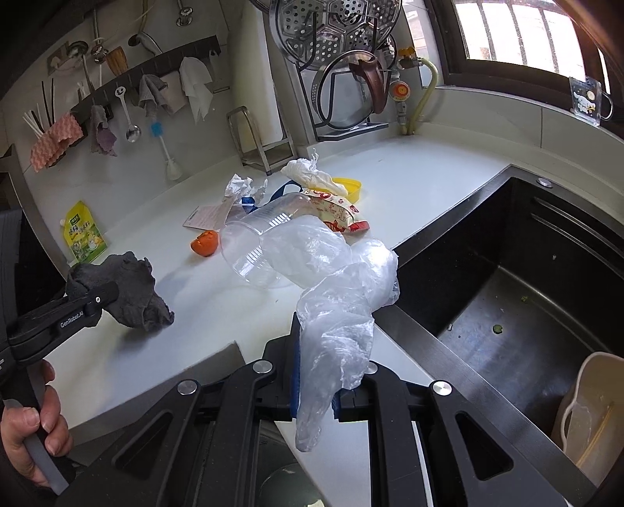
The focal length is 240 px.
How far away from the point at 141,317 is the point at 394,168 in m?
0.422

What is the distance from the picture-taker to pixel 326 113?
0.402 metres

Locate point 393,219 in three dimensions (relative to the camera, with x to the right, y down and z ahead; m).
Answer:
(0.092, -0.054, 0.260)

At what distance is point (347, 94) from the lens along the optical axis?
0.415 metres

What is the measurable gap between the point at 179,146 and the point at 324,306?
67.7 centimetres

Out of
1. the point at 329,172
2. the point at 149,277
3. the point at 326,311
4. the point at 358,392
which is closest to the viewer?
the point at 358,392

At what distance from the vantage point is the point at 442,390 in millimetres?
63

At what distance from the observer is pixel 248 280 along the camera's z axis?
0.770 feet

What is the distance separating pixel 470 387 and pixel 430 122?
2.035 feet

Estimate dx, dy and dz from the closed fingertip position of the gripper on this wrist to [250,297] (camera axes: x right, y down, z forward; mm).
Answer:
(-59, -7, 89)

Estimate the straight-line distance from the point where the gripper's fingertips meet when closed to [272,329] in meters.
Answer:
0.066

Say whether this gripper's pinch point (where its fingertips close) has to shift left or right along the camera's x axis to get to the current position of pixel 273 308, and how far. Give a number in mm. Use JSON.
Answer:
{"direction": "left", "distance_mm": 35}

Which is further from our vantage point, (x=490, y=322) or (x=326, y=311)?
(x=490, y=322)

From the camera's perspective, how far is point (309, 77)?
0.380 m

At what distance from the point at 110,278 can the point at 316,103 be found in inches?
17.05

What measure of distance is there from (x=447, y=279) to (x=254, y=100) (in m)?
0.463

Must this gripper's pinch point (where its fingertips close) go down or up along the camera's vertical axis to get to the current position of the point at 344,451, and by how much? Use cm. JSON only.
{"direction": "down", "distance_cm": 6.8}

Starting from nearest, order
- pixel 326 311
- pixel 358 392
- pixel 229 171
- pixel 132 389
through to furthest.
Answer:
pixel 358 392
pixel 326 311
pixel 132 389
pixel 229 171

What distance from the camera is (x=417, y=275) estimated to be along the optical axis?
22.0cm

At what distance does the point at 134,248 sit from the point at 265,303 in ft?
1.367

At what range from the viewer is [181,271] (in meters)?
0.287

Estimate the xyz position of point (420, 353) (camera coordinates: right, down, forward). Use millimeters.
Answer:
(70, 57, 139)

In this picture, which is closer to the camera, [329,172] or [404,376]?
[404,376]

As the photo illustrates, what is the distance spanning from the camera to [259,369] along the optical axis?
0.254ft

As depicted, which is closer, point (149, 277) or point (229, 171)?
point (149, 277)

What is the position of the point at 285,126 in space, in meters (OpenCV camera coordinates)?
(-0.062, -0.307, 0.463)

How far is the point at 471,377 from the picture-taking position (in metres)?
0.114
